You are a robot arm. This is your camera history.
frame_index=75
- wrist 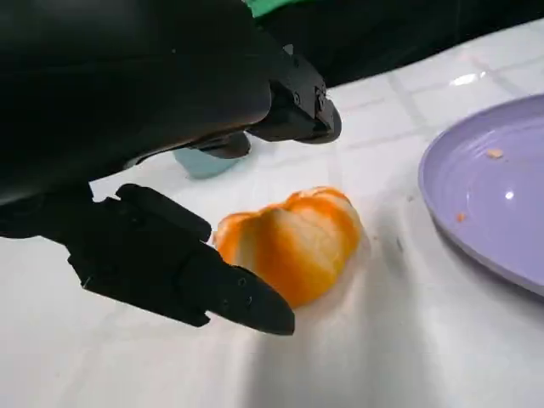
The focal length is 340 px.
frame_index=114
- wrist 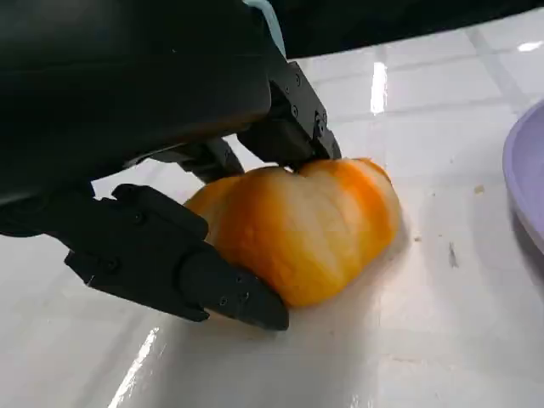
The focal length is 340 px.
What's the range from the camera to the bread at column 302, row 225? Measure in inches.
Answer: About 4.8 in
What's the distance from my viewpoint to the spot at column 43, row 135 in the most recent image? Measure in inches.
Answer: About 2.1 in
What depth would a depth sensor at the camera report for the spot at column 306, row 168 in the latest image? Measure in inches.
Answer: About 5.6 in
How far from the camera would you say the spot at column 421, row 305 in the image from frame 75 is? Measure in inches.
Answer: About 7.2 in
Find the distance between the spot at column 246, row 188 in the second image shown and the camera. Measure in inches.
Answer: About 5.0 in
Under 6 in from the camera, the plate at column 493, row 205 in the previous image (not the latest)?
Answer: Nope
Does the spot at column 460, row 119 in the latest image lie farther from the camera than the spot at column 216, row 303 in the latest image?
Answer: Yep
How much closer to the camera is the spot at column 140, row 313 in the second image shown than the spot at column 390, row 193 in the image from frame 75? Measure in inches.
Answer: 3.9 in
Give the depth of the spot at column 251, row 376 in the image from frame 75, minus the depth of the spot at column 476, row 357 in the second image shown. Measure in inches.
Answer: 2.8 in
